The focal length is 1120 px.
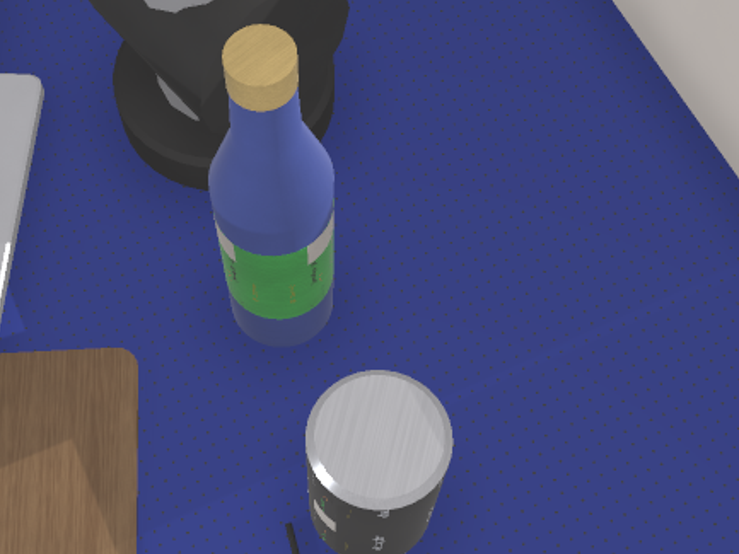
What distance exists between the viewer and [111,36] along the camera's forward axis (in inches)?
29.06

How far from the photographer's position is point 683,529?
0.606 m

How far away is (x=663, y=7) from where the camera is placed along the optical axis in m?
0.709

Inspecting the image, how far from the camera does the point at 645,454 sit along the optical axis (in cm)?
62.4

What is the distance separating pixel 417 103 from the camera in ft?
2.366

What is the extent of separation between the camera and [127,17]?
23.81 inches
